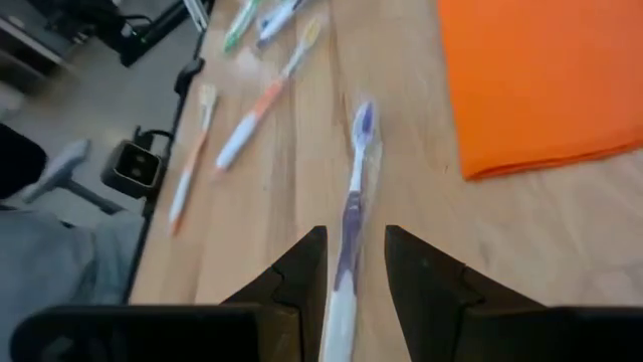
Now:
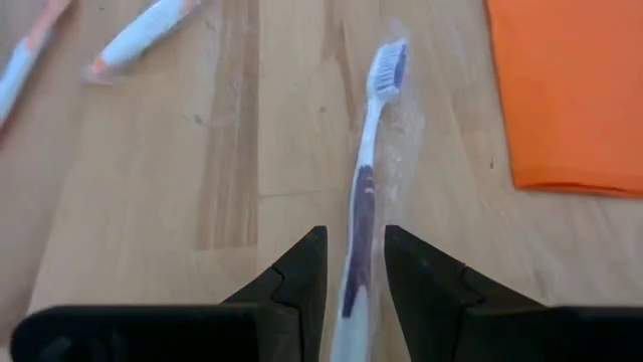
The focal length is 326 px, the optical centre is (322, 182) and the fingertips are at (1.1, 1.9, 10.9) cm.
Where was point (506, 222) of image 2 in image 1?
[458, 208]
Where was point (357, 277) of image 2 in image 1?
[345, 262]
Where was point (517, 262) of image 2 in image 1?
[466, 239]
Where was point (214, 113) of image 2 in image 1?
[273, 181]
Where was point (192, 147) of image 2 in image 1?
[262, 206]
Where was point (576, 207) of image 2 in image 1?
[516, 184]
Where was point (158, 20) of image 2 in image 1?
[242, 132]
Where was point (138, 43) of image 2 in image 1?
[233, 150]
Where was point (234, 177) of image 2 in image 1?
[284, 219]
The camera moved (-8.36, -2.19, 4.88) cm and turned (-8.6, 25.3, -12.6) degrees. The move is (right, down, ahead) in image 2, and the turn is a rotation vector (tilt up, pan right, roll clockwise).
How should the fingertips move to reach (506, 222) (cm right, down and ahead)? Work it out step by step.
In image 1: (458, 208)
Lens distortion: small
Corrected for the turn = (458, 208) rotated by (8.6, -25.3, 12.6) degrees = (305, 170)
Shift in x = 305 - 506 = -201 px
Pixels from centre = 305 - 322 = -17 px
Depth = (focal length · move right - pixels from centre · move ahead) / shift = (326 · (-8.36) - (-17) · 4.88) / (-201) = (-2725.36 - (-82.96)) / (-201) = -2642.4 / (-201) = 13.1 cm
Right of the camera = (x - centre x) · depth / focal length = (506 - 322) · 13.1 / 326 = 7.4 cm
Down from the camera = (y - centre y) · depth / focal length = (222 - 182) · 13.1 / 326 = 1.6 cm
Offset = (right, down, depth) - fingertips = (7.4, 1.6, 13.1) - (1.1, 1.9, 10.9) = (6.3, -0.3, 2.2) cm
Would the fingertips close on that exact spot? no
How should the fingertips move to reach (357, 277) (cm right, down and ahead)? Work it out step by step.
In image 1: (345, 262)
Lens distortion: small
Corrected for the turn = (345, 262) rotated by (8.6, -25.3, 12.6) degrees = (183, 202)
Shift in x = 183 - 357 = -174 px
Pixels from centre = 183 - 322 = -139 px
Depth = (focal length · move right - pixels from centre · move ahead) / shift = (326 · (-8.36) - (-139) · 4.88) / (-174) = (-2725.36 - (-678.32)) / (-174) = -2047.04 / (-174) = 11.8 cm
Right of the camera = (x - centre x) · depth / focal length = (357 - 322) · 11.8 / 326 = 1.3 cm
Down from the camera = (y - centre y) · depth / focal length = (277 - 182) · 11.8 / 326 = 3.4 cm
Offset = (right, down, depth) - fingertips = (1.3, 3.4, 11.8) - (1.1, 1.9, 10.9) = (0.2, 1.5, 0.9) cm
Would the fingertips close on that exact spot? no
